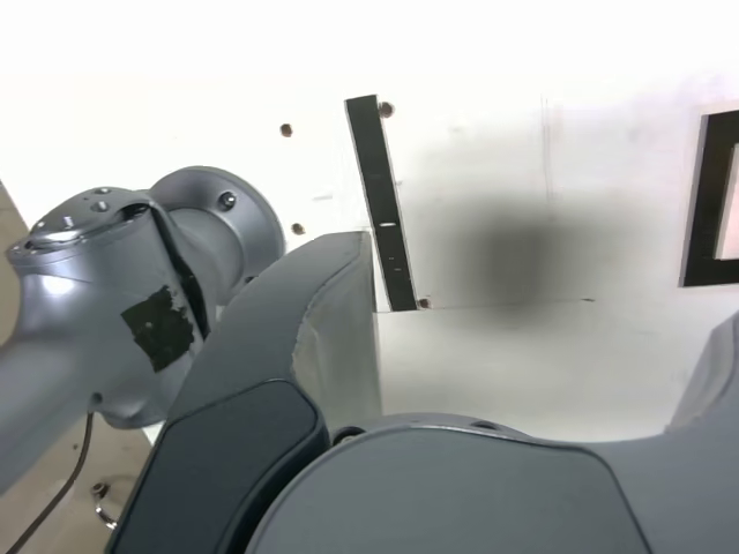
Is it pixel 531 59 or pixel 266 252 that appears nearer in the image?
pixel 531 59

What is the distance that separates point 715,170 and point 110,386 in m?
0.342

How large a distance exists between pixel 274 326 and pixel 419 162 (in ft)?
0.703

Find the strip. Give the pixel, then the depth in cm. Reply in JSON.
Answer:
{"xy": [381, 196], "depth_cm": 29.2}

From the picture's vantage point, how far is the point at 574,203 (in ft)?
0.892

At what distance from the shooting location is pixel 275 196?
305mm

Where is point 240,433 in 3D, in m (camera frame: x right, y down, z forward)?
(-0.019, 0.023, 0.067)

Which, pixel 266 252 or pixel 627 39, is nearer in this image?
pixel 627 39

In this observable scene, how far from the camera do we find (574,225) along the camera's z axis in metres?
0.278

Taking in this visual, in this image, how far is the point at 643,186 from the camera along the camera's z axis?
26.0 cm

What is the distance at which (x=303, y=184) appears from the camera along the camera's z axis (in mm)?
297

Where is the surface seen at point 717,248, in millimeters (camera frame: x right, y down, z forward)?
(212, -17, 269)

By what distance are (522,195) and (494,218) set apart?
0.071 ft

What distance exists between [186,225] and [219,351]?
215 mm

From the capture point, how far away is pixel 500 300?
1.028ft

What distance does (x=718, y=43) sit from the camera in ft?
0.726

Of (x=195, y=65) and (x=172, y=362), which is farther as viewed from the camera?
(x=195, y=65)

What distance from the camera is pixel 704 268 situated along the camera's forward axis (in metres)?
0.277
